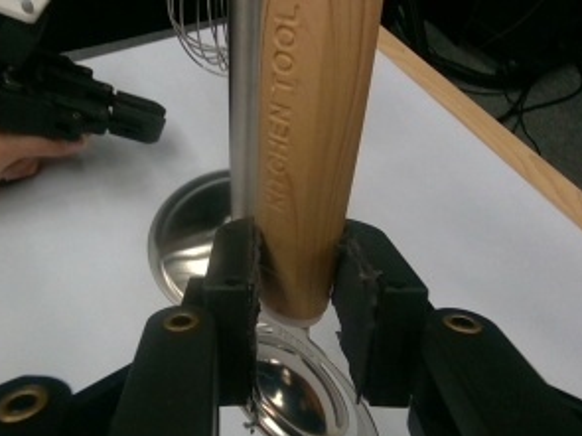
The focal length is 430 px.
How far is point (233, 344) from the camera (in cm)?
7.7
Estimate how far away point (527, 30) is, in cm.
130.3
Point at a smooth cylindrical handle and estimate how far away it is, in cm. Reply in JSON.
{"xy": [320, 32], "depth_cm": 7.2}
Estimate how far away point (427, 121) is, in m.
0.42
